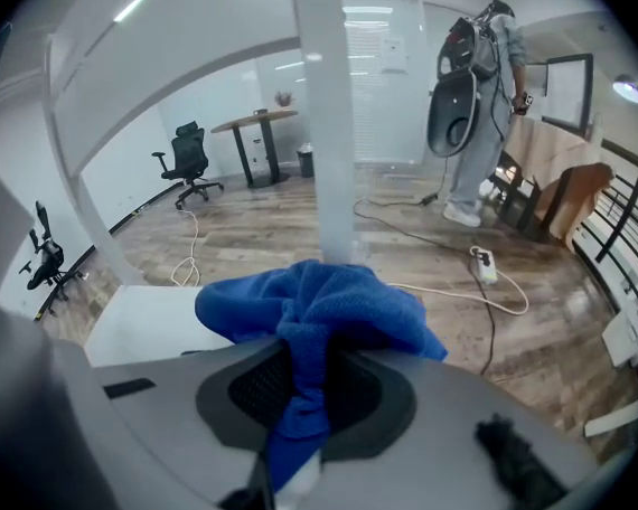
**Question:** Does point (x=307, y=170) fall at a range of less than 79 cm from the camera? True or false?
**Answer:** False

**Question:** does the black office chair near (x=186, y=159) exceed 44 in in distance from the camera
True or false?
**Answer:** True

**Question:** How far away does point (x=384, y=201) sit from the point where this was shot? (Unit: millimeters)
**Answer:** Somewhere near 1217 mm.

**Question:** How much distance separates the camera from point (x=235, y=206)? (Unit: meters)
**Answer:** Roughly 1.463 m.

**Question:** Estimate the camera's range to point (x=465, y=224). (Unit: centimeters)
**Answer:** 90.6 cm, roughly.

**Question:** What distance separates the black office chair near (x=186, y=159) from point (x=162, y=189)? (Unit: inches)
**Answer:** 64.4 in

